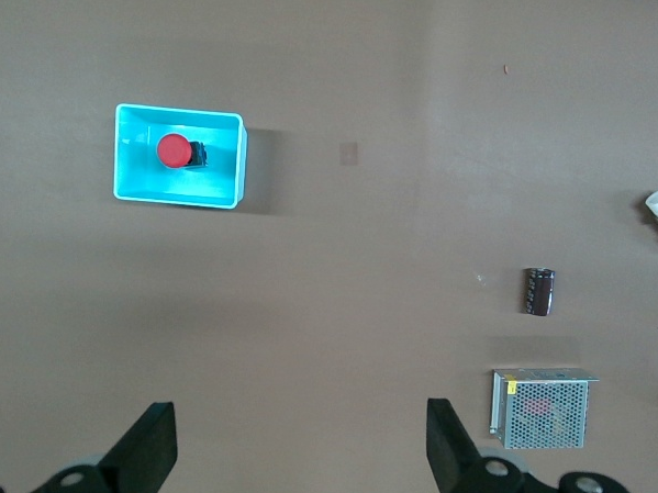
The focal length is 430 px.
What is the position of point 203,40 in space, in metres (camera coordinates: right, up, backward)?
(-0.160, 0.264, -0.543)

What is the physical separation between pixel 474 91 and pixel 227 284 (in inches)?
16.37

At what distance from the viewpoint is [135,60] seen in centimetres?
54.6

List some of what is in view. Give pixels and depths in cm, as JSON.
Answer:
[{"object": "red button", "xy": [174, 149], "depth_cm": 47.8}, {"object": "cyan box", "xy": [179, 195], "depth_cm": 55.9}]

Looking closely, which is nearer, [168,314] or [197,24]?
[197,24]

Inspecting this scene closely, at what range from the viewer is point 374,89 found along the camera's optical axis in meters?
0.552

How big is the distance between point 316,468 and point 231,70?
567mm

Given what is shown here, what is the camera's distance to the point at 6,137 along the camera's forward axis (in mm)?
556

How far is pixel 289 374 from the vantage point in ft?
1.969

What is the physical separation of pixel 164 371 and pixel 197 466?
151mm

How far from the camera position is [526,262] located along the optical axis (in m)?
0.583

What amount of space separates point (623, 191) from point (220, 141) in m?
0.546

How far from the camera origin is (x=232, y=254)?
0.578 meters

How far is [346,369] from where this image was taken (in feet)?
1.968

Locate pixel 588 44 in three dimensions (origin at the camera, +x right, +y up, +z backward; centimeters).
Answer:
(33.5, 26.2, -54.7)

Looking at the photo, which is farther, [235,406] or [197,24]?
[235,406]

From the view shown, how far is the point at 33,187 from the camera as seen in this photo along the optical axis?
56.5 cm
